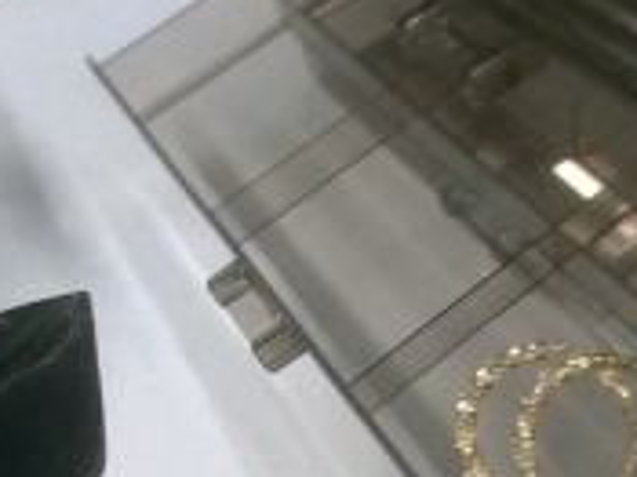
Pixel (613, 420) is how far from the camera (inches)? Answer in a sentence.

The camera sees pixel (613, 420) at a depth of 8.3 inches.

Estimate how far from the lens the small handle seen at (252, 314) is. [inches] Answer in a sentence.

Measured from the camera, the small handle seen at (252, 314) is 8.1 inches away.

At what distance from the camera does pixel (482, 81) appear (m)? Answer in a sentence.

From the lens, pixel (482, 81) is about 0.186 meters away.

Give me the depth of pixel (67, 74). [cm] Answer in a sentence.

The distance between the lens and pixel (67, 74) is 37.2 centimeters.

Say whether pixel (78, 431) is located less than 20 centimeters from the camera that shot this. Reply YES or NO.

YES

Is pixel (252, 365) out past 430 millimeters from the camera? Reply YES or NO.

NO

